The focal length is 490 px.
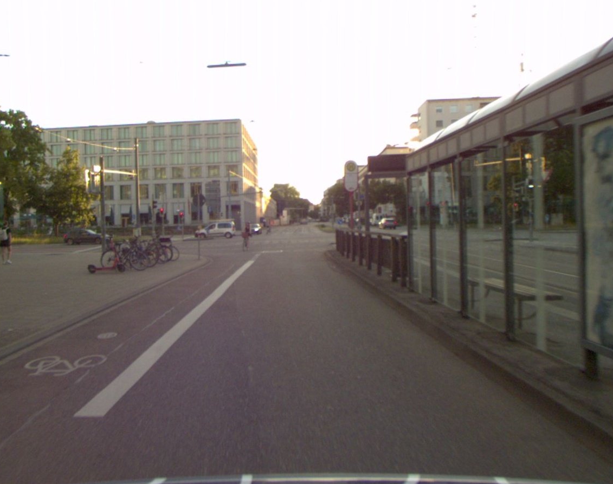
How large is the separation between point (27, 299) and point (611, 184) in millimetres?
10687

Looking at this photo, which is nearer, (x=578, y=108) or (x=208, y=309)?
(x=578, y=108)

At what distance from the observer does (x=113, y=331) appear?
7532mm

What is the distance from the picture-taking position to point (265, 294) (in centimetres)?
1114

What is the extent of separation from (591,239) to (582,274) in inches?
11.9

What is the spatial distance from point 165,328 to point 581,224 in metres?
5.96

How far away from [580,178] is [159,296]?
9.11m

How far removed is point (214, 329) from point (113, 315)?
248cm

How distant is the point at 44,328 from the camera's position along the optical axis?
774 cm

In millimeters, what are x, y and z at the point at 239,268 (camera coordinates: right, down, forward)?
(-2526, 952, 17569)

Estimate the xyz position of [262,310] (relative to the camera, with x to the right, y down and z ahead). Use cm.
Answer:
(-90, 128, 924)

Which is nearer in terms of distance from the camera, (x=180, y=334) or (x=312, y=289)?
(x=180, y=334)

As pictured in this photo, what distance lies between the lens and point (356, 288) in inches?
482

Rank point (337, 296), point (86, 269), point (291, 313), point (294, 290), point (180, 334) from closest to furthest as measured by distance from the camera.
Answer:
point (180, 334), point (291, 313), point (337, 296), point (294, 290), point (86, 269)

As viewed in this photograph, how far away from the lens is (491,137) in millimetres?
5886

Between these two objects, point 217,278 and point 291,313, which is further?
point 217,278

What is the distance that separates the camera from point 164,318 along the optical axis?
8.59 metres

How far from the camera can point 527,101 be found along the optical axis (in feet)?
18.1

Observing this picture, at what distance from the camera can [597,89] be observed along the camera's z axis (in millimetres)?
4063

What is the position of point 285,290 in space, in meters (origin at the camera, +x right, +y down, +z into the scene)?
(-0.61, 1.16, 11.94)

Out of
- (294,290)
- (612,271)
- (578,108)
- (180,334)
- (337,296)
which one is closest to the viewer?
(612,271)

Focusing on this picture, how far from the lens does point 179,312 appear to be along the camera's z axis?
30.0ft

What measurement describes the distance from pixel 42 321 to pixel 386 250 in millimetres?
7583
